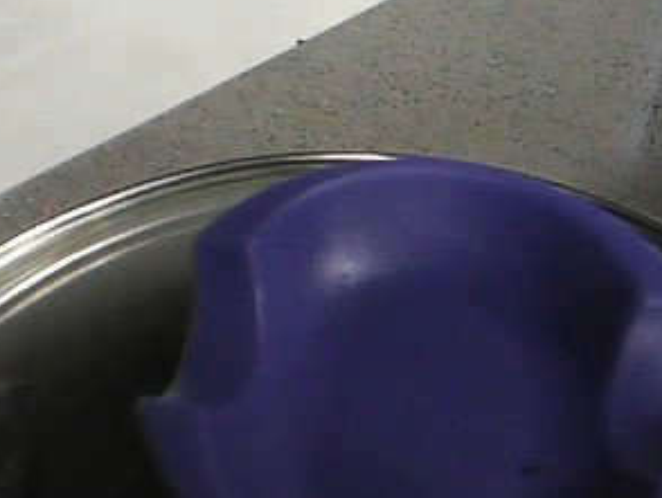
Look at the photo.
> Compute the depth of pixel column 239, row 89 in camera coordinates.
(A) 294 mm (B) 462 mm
B
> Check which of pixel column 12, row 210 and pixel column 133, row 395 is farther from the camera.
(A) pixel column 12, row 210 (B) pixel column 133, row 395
A
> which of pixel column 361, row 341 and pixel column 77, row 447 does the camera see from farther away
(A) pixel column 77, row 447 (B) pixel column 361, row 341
A
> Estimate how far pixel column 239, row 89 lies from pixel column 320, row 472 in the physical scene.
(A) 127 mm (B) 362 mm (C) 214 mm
B
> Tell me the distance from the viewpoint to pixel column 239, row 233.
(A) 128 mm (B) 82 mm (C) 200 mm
A
